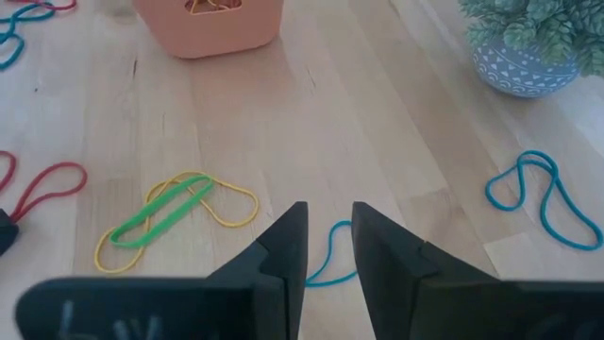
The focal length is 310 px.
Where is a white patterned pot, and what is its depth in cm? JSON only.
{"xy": [512, 70], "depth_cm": 25.8}
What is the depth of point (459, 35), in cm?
33.8
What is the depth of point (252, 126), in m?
0.269
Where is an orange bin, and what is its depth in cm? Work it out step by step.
Position in the image: (200, 34)
Opposite edges: (149, 29), (278, 29)
Size in pixels = 278 − 149 = 129 px
Real size ≈ 11.7 cm
Depth = focal length × real size ÷ size in pixels = 310 × 11.7 ÷ 129 = 28.1 cm
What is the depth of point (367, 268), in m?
0.088
